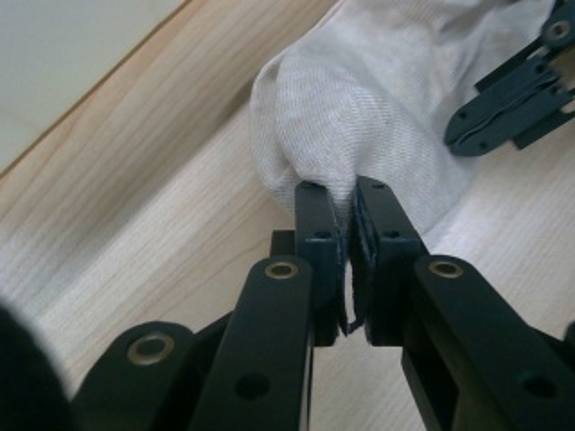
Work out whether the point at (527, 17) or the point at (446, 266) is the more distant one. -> the point at (527, 17)
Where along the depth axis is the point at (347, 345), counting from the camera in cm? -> 14.8 cm
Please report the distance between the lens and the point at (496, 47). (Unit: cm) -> 15.4 cm
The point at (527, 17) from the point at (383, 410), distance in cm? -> 16.8 cm
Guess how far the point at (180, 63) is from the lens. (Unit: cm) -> 15.4 cm
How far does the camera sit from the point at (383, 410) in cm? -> 14.7 cm
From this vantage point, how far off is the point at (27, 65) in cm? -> 11.3 cm
